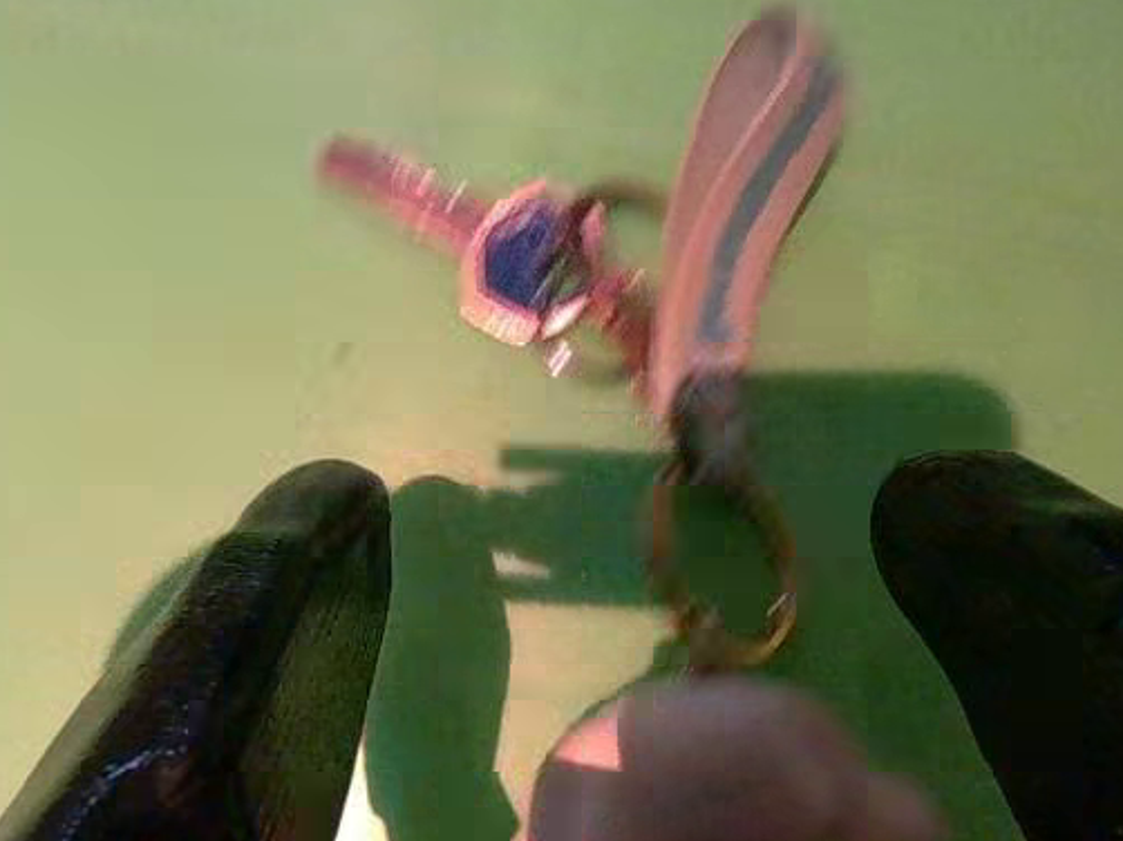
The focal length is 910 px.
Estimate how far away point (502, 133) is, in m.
0.126
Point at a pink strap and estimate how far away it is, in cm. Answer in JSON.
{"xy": [768, 124], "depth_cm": 11.7}
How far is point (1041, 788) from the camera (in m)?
0.078
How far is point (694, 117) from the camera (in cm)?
12.7
